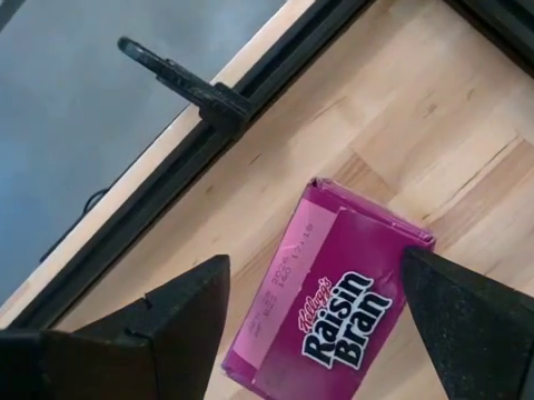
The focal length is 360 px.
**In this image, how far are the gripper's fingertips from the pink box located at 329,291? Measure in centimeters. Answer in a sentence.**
The straight-line distance between the gripper tips and the pink box located at 329,291 is 1.4 centimeters.

